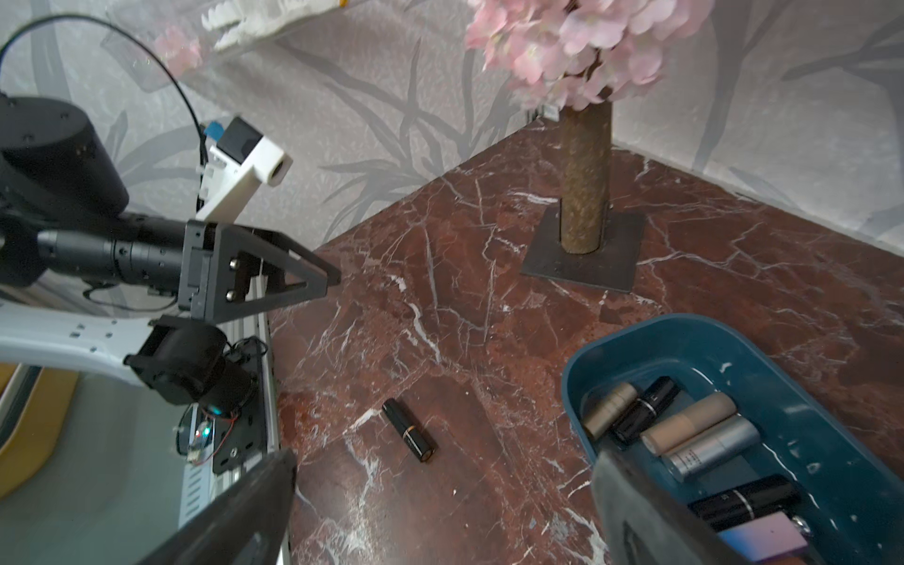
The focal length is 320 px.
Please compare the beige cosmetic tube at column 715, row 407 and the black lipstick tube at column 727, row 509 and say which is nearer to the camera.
the black lipstick tube
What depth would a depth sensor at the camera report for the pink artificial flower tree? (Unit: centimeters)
around 24.9 cm
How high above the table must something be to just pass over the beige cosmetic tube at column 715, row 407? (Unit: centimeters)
around 2.1 cm
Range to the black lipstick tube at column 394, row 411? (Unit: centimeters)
around 37.8 cm
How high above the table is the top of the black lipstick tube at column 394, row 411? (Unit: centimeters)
around 1.9 cm
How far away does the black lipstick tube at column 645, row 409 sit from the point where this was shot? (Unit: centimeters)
around 30.3 cm
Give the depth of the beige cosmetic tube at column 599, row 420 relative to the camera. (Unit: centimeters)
around 30.8 cm
